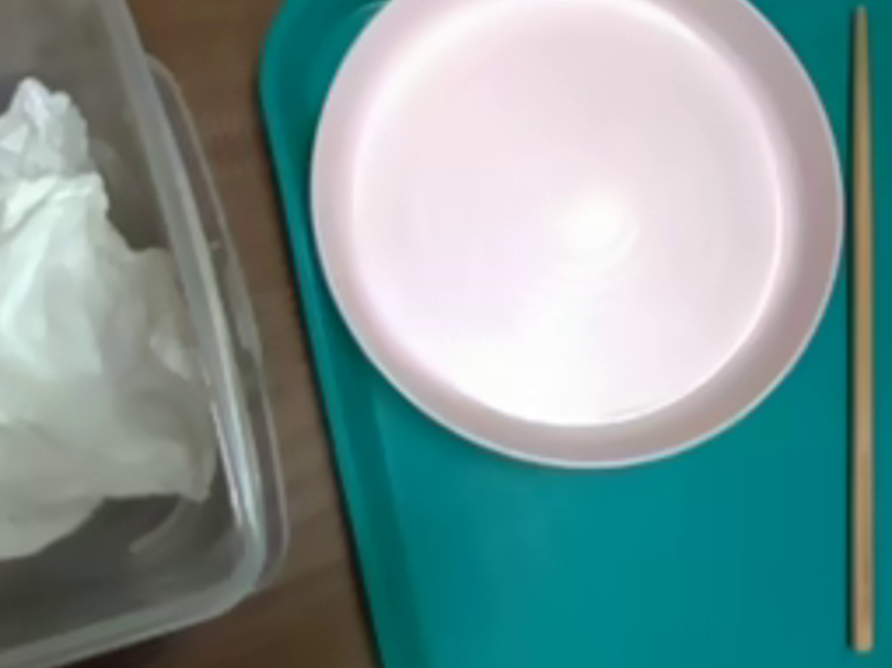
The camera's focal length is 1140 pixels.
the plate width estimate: 18.8 centimetres
